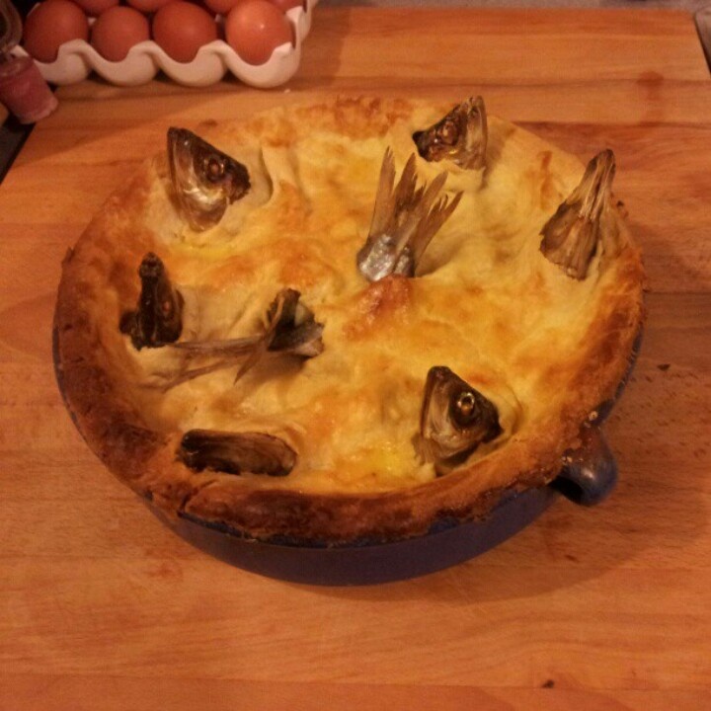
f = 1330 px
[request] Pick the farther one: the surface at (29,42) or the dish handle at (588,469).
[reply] surface at (29,42)
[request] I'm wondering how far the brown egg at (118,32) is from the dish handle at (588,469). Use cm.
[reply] 49.9
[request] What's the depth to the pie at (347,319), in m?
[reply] 0.681
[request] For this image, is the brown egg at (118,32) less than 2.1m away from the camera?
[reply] yes
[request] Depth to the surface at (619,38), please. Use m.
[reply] 0.967
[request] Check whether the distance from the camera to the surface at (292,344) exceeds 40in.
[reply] no
